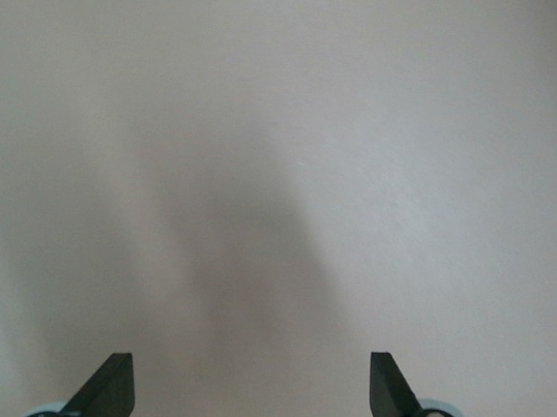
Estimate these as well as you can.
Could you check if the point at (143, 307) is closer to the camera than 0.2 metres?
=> No.
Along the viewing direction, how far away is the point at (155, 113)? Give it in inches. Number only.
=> 15.7
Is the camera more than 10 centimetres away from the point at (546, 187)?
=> Yes.
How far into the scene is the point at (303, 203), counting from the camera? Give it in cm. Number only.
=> 38.0
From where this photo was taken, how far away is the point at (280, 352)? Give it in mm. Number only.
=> 382
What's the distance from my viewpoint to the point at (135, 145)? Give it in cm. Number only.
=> 40.1
